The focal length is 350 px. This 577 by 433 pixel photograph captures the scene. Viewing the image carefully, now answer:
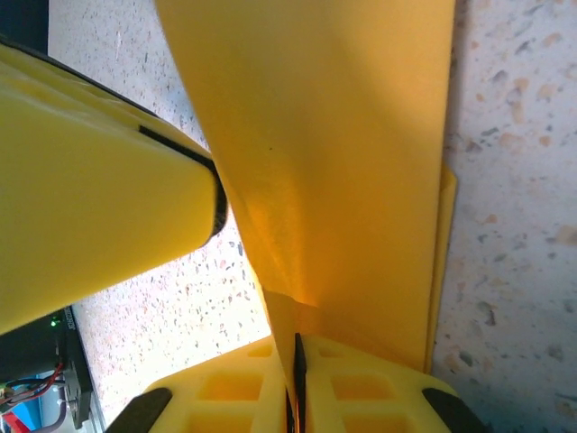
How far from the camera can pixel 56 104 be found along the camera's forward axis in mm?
55

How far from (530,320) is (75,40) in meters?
0.423

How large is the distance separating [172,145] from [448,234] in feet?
0.197

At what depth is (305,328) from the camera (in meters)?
0.096

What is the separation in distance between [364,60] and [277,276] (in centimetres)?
5.8

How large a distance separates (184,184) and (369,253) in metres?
0.045

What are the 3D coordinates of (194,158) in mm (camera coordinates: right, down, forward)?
(-20, -13, 75)

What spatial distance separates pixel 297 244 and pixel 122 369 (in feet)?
0.749

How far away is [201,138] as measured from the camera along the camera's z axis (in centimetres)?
15.0

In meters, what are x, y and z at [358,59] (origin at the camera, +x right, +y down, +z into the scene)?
(0.016, -0.037, 0.080)

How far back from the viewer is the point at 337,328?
9.0cm

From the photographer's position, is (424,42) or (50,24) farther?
(50,24)

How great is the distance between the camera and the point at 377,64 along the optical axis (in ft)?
0.253

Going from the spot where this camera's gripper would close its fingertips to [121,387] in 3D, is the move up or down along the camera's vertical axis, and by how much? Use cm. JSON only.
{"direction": "down", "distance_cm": 9.0}

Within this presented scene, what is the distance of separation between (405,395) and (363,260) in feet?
0.102

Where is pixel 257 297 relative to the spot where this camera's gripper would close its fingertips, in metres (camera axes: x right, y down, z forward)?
(-0.013, -0.008, 0.030)

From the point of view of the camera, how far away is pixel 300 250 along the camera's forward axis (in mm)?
96

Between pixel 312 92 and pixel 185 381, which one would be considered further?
pixel 312 92

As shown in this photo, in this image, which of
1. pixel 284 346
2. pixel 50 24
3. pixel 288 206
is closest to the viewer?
pixel 284 346

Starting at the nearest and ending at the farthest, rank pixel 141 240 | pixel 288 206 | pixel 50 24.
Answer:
pixel 141 240 < pixel 288 206 < pixel 50 24

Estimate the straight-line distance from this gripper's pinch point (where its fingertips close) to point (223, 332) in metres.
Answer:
0.057

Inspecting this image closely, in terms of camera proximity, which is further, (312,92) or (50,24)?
(50,24)

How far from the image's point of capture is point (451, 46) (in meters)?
0.067

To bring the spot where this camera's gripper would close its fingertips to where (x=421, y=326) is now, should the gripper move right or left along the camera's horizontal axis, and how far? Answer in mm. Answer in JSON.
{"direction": "right", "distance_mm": 27}

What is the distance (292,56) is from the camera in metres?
0.094

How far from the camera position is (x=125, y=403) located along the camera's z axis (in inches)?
10.02

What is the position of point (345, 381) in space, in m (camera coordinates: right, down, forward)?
(0.011, 0.032, 0.070)
